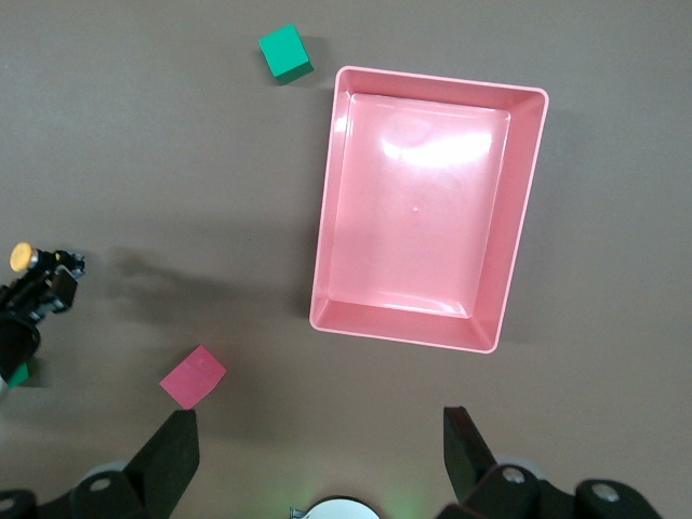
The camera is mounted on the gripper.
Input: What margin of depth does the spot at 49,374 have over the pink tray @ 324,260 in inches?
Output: Approximately 5.1 inches.
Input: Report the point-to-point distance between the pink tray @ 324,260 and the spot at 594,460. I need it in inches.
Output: Best guess: 21.1 inches.
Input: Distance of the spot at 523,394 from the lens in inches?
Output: I'd say 25.3 inches.
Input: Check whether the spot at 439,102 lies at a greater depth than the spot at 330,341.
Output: nope
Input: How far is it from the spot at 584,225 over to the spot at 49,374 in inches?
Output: ~34.7 inches
